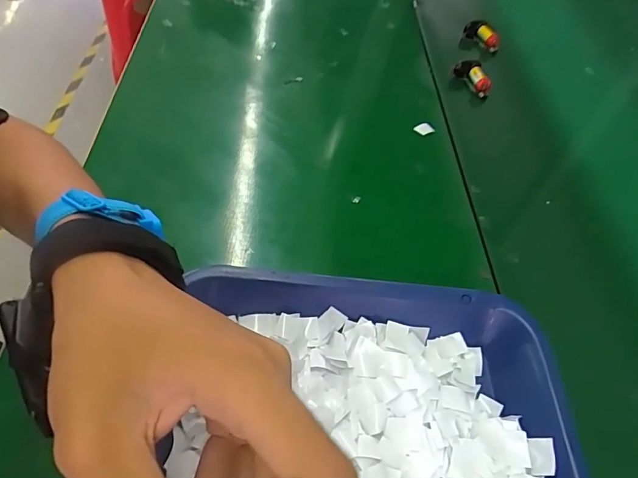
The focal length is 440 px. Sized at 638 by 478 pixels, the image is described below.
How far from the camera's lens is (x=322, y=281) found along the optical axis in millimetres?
291

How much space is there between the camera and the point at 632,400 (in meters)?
1.01

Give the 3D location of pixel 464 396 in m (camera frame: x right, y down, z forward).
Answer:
(0.093, 0.101, 0.281)

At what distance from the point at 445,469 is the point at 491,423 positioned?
0.04m

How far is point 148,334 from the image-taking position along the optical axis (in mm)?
146

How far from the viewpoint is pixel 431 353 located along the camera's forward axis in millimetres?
297

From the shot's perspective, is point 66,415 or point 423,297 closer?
point 66,415

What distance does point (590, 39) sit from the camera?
813 millimetres

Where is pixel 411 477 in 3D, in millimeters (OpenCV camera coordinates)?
(52, 135, 248)

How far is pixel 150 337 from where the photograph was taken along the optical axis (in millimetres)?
145

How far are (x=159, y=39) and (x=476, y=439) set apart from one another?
49.5cm

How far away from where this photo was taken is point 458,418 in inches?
10.64

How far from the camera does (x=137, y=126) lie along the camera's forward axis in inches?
17.24

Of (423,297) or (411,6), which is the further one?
(411,6)

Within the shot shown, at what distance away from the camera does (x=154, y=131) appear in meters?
0.44

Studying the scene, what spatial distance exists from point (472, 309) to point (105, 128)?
15.05 inches

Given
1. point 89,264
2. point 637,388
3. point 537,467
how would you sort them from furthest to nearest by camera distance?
point 637,388, point 537,467, point 89,264

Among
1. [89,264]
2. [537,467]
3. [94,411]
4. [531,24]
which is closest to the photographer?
[94,411]

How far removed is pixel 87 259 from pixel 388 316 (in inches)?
7.51

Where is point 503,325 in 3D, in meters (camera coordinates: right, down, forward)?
(0.125, 0.059, 0.298)

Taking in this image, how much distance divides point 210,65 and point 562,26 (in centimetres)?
75.5

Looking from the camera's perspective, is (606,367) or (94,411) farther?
(606,367)

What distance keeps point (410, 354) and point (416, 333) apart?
0.060 feet
